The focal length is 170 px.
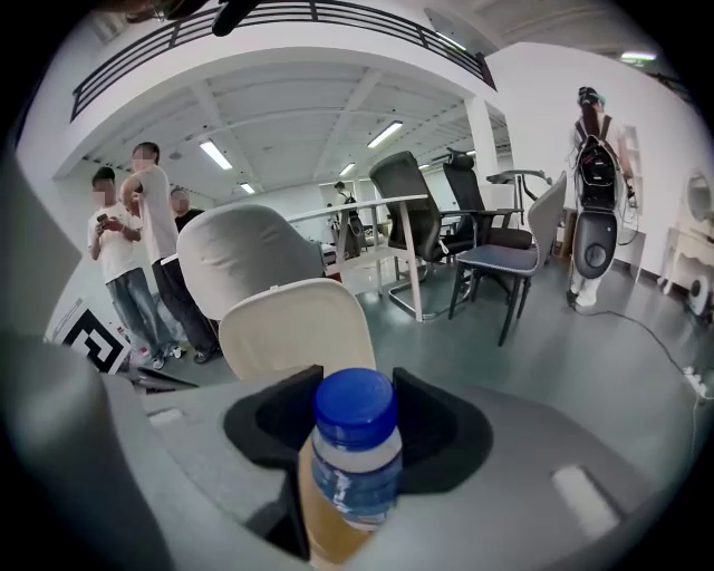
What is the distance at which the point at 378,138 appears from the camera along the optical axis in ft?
9.135

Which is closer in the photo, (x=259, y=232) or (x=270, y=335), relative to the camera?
(x=270, y=335)

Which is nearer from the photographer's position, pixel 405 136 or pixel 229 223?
pixel 229 223

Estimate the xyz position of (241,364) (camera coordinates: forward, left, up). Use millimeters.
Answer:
(186, 151, -103)

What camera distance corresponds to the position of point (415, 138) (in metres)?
3.360

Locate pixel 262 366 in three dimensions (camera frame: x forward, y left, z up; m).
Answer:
(0.203, 0.129, -0.111)

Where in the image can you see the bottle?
(354, 452)

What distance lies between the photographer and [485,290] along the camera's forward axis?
118.2 centimetres

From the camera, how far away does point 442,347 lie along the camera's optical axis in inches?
31.63

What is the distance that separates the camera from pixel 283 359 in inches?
8.44

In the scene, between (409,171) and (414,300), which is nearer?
(409,171)

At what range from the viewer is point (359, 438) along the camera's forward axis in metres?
0.064

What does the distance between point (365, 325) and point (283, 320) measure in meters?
0.104

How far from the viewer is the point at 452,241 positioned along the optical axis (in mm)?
1035

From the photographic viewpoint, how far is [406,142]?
139.00 inches

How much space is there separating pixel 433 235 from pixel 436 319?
52.7 centimetres

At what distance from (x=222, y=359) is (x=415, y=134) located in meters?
5.278

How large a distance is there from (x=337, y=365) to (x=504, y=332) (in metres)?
0.867
